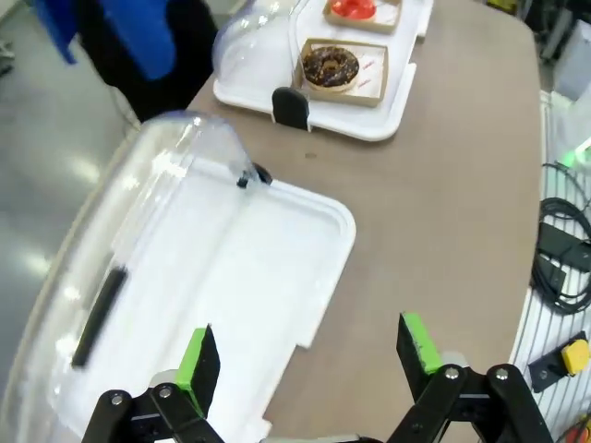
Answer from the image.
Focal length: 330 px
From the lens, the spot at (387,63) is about 49.2 centimetres away.
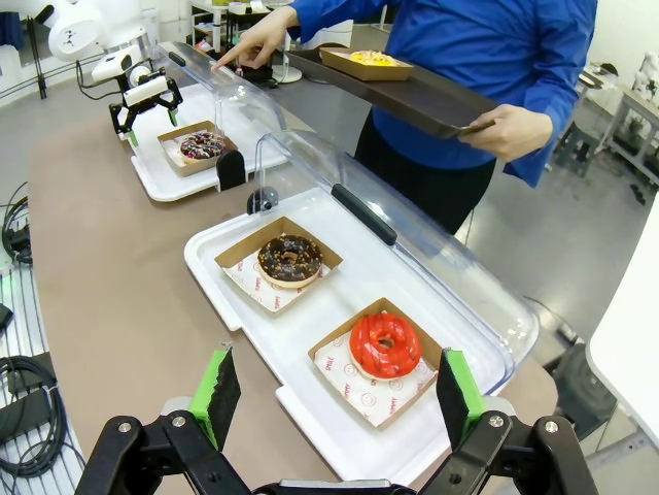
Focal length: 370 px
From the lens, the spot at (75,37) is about 44.7 centimetres away.
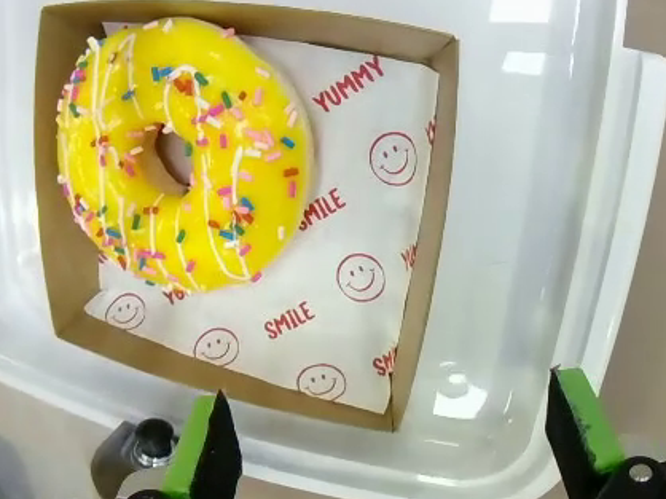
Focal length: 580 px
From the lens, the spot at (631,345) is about 19.6 centimetres away.
